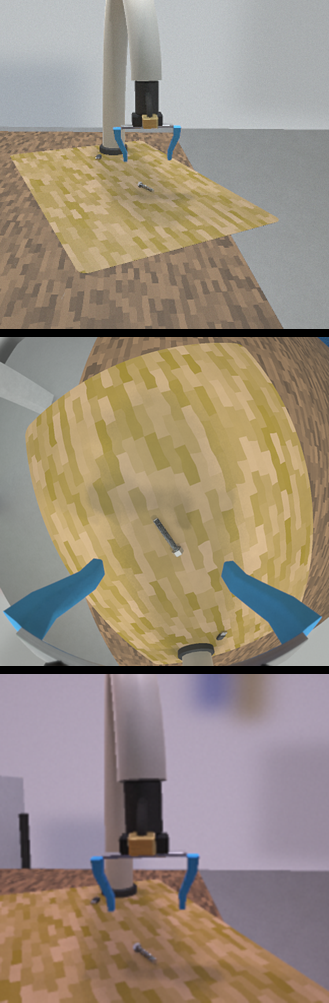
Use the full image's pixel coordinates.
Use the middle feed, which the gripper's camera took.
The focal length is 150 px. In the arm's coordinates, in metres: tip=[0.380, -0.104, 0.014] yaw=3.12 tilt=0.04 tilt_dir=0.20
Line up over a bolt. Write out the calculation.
Bolt: at (169, 538)
Where the gripper would land: (165, 539)
Gap right in the picture: about 0.004 m
Gap up in the picture: about 0.002 m
Picture right, in the arm's axes = (cos(yaw), sin(yaw)) = (cos(3.12), sin(3.12)) = (-1.000, 0.022)
Picture up, in the arm's axes = (-sin(yaw), cos(yaw)) = (-0.022, -1.000)
Move = gap right * picture right + gap up * picture up = 0.004 * (-1.000, 0.022) + 0.002 * (-0.022, -1.000) = (-0.004, -0.002) m
New position = tip + move = (0.380, -0.104) + (-0.004, -0.002) = (0.376, -0.106) m
Distance to move = sqrt((-0.004)^2 + (-0.002)^2) = 0.004 m
Lined up already (within 0.02 m)? 0.004 < 0.02, so yes
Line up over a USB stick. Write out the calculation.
USB stick: at (221, 635)
Where the gripper would land: (165, 539)
Gap right in the picture: about 0.127 m
Gap up in the picture: about -0.240 m
Picture right, in the arm's axes = (cos(yaw), sin(yaw)) = (cos(3.12), sin(3.12)) = (-1.000, 0.022)
Picture up, in the arm's axes = (-sin(yaw), cos(yaw)) = (-0.022, -1.000)
Move = gap right * picture right + gap up * picture up = 0.127 * (-1.000, 0.022) + (-0.240) * (-0.022, -1.000) = (-0.122, 0.243) m
New position = tip + move = (0.380, -0.104) + (-0.122, 0.243) = (0.258, 0.139) m
Distance to move = sqrt((-0.122)^2 + 0.243^2) = 0.272 m
Lined up already (within 0.02 m)? 0.272 >= 0.02, so no
